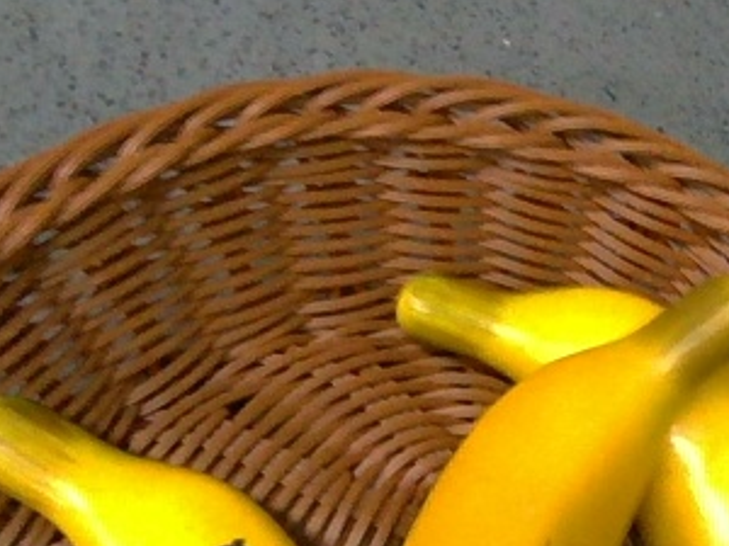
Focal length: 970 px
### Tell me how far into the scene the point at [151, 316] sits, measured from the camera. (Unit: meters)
approximately 0.220 m

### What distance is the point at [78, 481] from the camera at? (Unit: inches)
approximately 7.4 in

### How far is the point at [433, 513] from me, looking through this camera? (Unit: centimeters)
approximately 17.3 cm

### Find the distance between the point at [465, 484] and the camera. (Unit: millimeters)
approximately 175 mm

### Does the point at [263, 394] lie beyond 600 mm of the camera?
no

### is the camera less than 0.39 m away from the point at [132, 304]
yes

